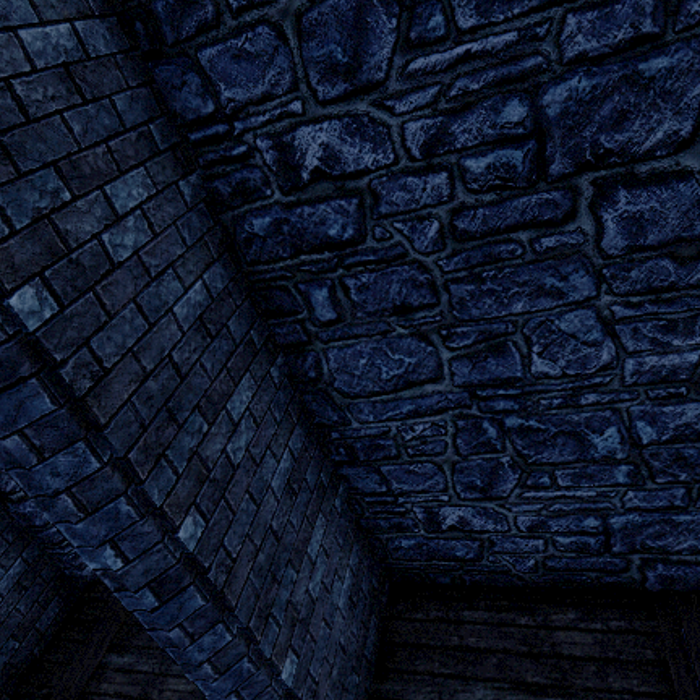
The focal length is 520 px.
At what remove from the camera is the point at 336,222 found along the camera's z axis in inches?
131

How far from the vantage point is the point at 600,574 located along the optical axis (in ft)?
16.0

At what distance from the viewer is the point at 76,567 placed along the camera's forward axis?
6.82m

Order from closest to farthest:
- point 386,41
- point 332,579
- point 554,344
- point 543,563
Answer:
point 386,41 → point 554,344 → point 332,579 → point 543,563

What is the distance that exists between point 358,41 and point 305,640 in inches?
159

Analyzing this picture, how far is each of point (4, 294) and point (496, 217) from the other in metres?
2.52

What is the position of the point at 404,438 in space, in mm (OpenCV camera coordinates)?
(460, 704, 4405)

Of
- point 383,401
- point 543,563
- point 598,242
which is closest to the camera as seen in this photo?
point 598,242

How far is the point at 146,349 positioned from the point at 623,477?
3581 millimetres

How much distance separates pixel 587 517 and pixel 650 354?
175 centimetres

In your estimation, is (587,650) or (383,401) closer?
(383,401)

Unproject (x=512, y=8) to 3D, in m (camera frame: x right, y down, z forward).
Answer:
(0.81, -1.69, 2.35)

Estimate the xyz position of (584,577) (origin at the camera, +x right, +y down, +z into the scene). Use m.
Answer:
(2.16, 2.05, 4.96)

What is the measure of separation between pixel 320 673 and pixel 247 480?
1.76m

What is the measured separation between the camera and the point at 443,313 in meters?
3.56

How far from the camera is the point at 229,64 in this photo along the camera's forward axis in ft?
9.36

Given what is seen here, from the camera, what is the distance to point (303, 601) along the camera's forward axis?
4.12 m

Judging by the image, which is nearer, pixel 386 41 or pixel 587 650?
pixel 386 41

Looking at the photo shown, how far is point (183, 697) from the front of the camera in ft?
18.5

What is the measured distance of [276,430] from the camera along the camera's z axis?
3964mm

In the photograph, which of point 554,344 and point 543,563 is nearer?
point 554,344

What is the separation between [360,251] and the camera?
11.2 ft

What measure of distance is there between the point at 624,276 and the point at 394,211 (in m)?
1.47
